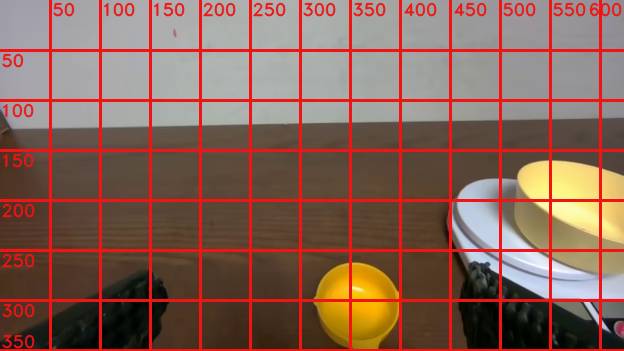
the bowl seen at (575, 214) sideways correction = 0.254 metres to the right.
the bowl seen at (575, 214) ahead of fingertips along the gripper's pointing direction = 0.186 metres.
